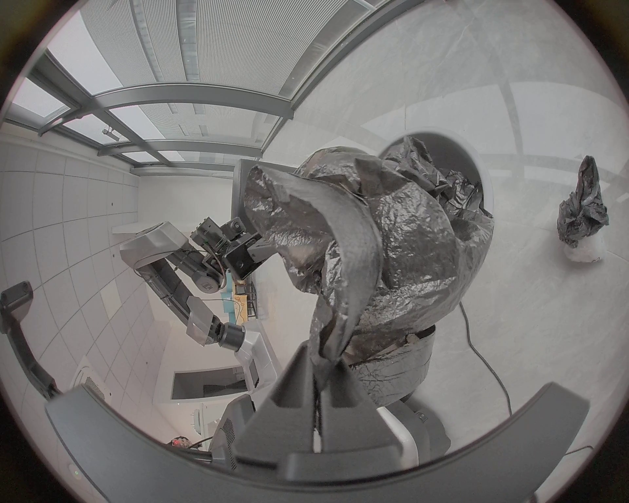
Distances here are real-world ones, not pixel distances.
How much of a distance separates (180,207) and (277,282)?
301.9 centimetres

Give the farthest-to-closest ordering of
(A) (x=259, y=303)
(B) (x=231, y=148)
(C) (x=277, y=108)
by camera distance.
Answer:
(A) (x=259, y=303), (B) (x=231, y=148), (C) (x=277, y=108)

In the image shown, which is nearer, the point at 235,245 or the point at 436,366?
the point at 235,245

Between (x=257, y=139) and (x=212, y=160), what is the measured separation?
1.533 meters

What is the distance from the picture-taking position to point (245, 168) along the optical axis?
0.481 meters

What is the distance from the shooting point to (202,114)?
1265 millimetres

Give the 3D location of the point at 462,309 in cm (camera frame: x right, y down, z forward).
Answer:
(35.1, 13.5, 30.9)

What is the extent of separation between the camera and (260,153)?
242.4 cm

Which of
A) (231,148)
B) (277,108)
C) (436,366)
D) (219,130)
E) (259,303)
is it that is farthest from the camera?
(259,303)

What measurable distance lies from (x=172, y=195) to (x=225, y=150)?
1.832 metres

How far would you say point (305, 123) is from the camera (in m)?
1.060

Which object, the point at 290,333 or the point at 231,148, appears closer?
the point at 290,333

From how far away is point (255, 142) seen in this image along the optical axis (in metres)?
2.129

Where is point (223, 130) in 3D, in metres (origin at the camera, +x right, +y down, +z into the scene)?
(-1.132, -1.534, 1.696)

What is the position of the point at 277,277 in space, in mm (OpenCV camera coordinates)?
(-377, 257, 1725)

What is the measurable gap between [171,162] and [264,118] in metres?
2.685

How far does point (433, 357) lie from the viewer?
0.360m

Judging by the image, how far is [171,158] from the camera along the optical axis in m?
2.427

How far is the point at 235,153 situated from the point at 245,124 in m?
0.791

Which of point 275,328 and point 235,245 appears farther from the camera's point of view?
point 275,328

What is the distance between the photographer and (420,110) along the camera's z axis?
36.6 centimetres

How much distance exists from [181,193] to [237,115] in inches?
100.95

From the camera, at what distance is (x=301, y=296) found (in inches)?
46.60
